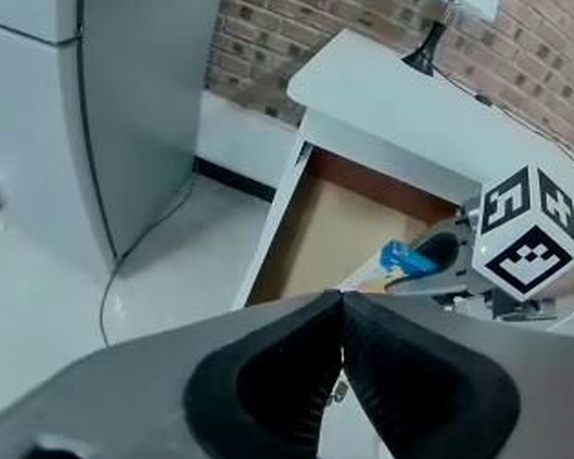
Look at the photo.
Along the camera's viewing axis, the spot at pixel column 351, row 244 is 50cm out.
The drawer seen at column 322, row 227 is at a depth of 50cm.
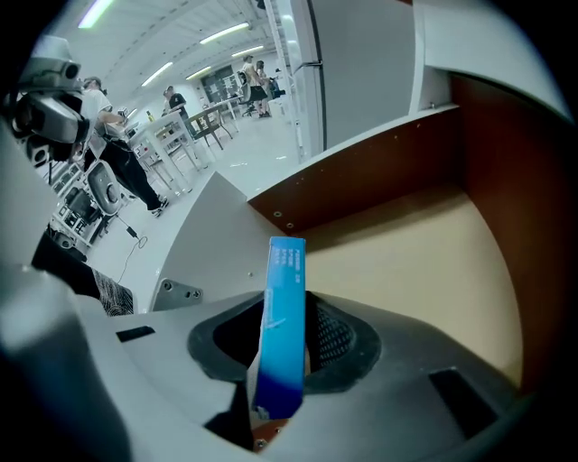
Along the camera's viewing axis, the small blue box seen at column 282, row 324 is 6cm out.
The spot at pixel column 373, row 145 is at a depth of 10cm.
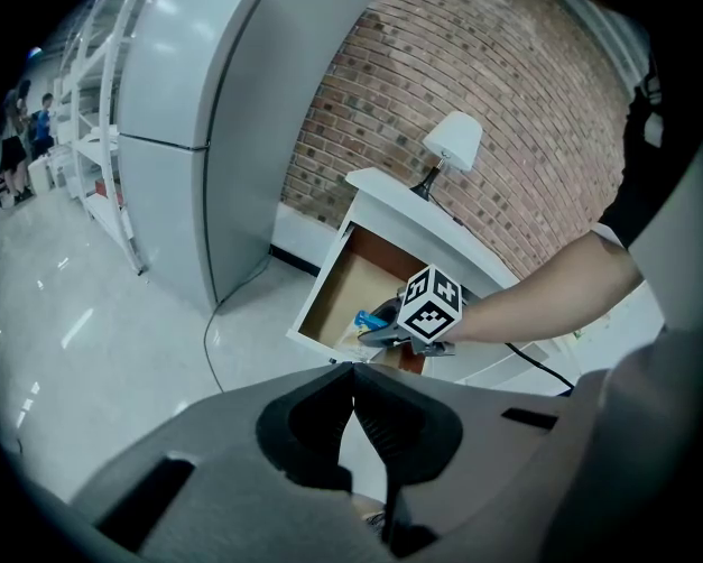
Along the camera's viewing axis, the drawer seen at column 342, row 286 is 45cm out.
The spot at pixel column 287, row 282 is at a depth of 99cm.
